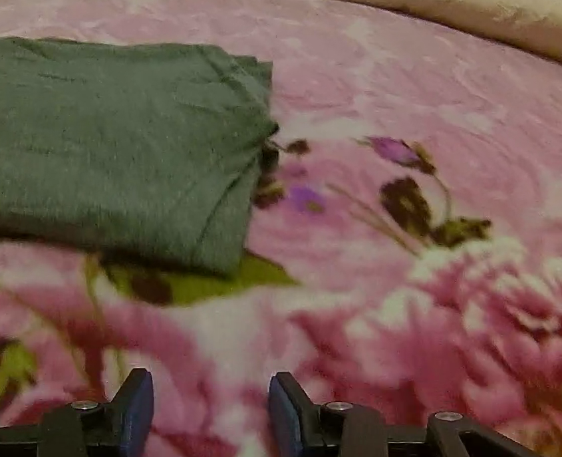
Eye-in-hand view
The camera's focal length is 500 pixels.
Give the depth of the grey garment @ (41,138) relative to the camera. 24.8 centimetres
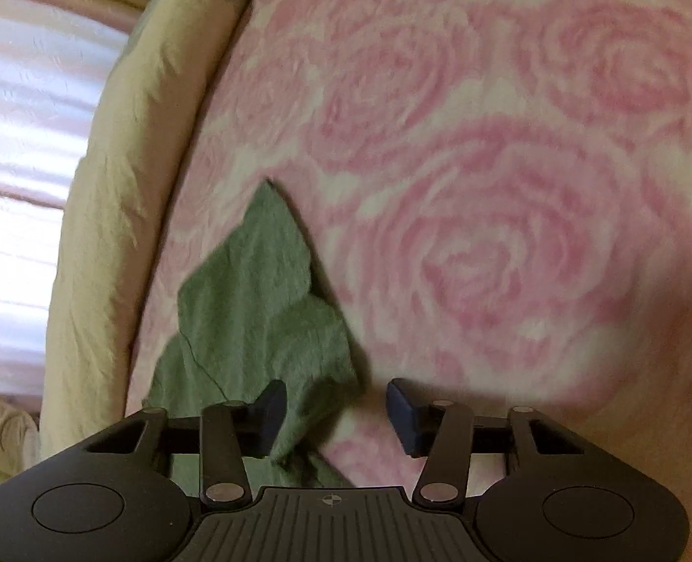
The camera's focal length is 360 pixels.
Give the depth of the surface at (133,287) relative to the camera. 39.7 centimetres
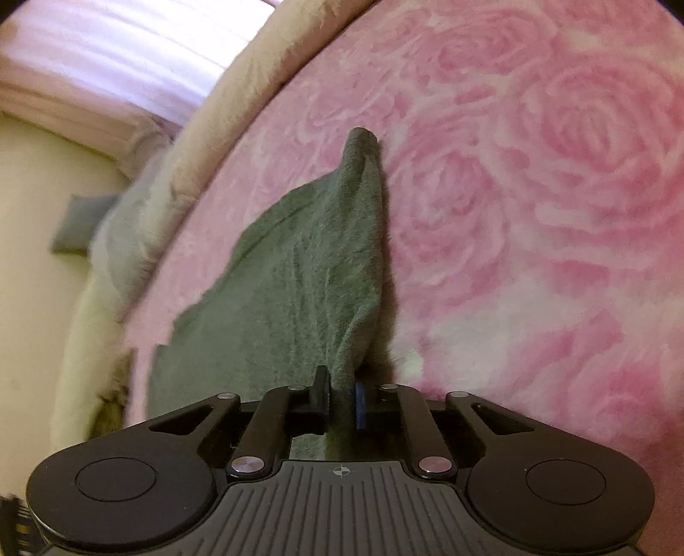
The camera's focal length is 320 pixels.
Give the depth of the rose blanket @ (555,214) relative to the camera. 10.2 centimetres
